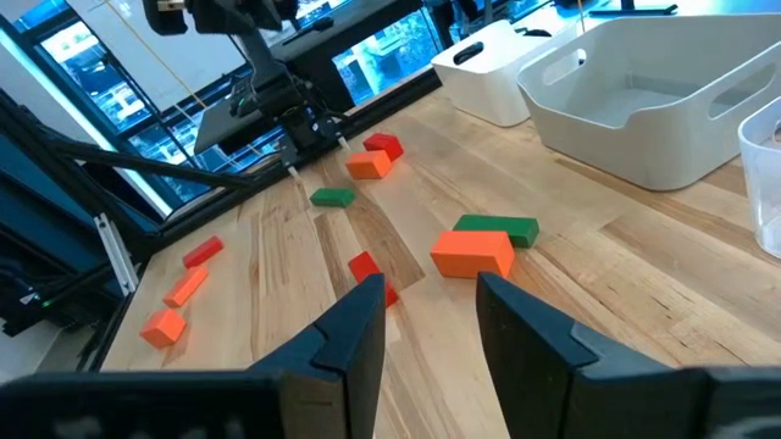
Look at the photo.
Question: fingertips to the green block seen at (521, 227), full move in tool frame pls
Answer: Right by 97 mm; down by 68 mm; forward by 220 mm.

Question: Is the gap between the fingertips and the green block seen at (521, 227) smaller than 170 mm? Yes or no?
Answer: No.

